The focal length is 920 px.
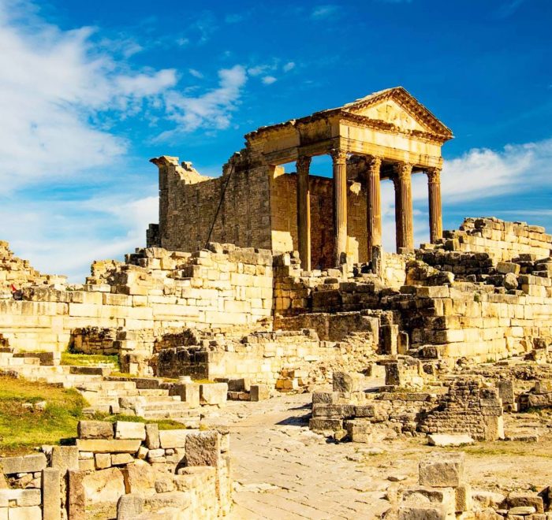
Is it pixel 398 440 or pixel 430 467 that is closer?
pixel 430 467

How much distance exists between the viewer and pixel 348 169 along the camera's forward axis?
44.1 meters

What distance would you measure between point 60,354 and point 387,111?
2473 centimetres

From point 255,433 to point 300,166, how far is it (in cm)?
2595

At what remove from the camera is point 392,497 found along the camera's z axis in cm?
997

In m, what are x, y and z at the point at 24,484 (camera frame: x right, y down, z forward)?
(-2.56, 2.29, 9.34)

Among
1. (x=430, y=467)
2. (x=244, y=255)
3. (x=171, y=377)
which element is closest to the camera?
(x=430, y=467)

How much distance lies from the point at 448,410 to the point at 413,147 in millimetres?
28391

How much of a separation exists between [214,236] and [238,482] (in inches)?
1239

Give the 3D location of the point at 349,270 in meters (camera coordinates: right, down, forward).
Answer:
(2.47, 0.36, 30.70)

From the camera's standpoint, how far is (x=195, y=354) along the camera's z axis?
1870 centimetres

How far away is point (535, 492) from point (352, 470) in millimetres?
2373

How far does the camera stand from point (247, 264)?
88.6 feet

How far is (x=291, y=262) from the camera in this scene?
29.0 m

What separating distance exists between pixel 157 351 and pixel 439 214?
23.3 metres

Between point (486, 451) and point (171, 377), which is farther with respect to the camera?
point (171, 377)

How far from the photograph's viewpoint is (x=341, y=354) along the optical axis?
21.2 m

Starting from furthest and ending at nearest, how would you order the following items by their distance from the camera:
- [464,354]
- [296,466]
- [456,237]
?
[456,237] → [464,354] → [296,466]

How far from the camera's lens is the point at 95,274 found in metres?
33.3

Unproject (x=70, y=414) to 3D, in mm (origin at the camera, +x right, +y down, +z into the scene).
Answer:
(-2625, 1980, 11727)

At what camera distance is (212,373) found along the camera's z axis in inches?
720

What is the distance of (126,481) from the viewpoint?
1014cm

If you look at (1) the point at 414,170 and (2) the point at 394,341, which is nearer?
(2) the point at 394,341
